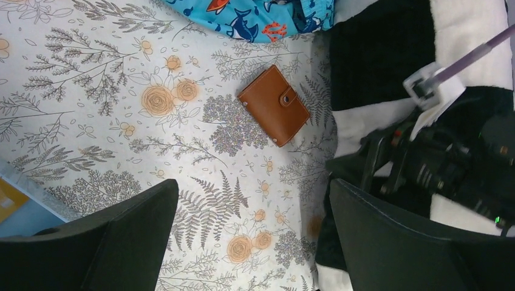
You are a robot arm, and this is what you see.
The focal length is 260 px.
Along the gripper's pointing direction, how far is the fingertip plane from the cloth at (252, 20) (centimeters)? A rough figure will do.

The cloth at (252, 20): 32 centimeters.

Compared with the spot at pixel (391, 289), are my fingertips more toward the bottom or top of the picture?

The fingertips are nearer the top of the picture than the spot at pixel (391, 289).

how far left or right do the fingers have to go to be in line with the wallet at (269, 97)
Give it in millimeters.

18 millimeters to the right, roughly.

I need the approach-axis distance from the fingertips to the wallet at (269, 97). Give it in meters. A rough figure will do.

I'd say 0.23 meters.

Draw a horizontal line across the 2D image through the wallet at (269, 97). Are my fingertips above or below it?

The fingertips appear below the wallet at (269, 97) in the 2D image.

